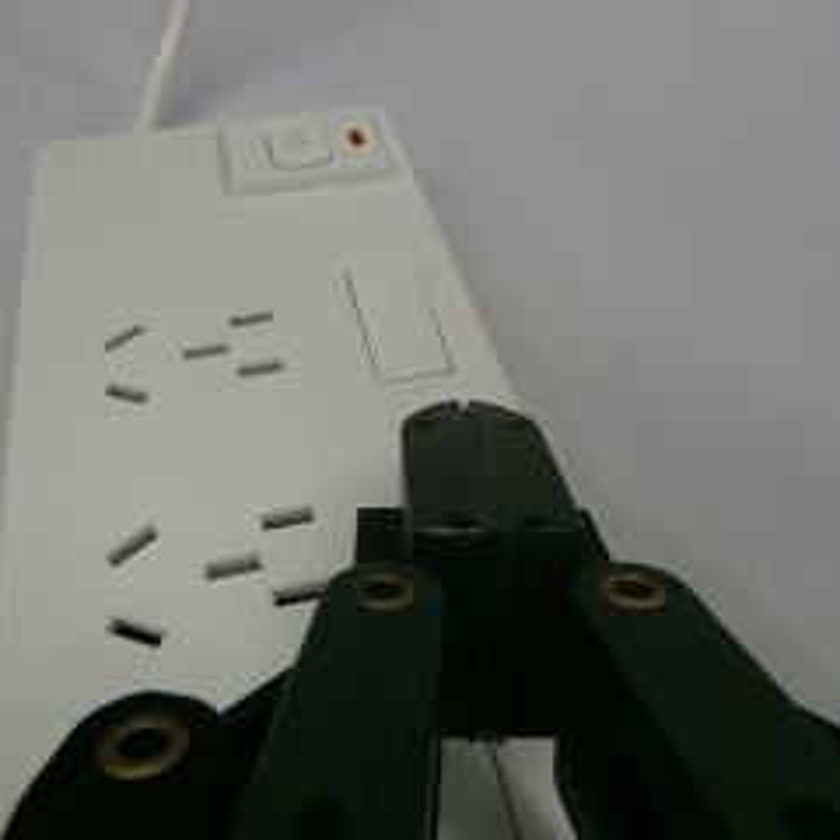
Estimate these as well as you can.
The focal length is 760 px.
Q1. If the image is turned a quarter turn clockwise, does the blank rectangular panel @ 397,323 end up higher or lower than the power strip @ 183,456?
A1. lower

Q2. Would shifting the blank rectangular panel @ 397,323 a little to the right in the picture bring it closer to the power strip @ 183,456 there?
A2. no

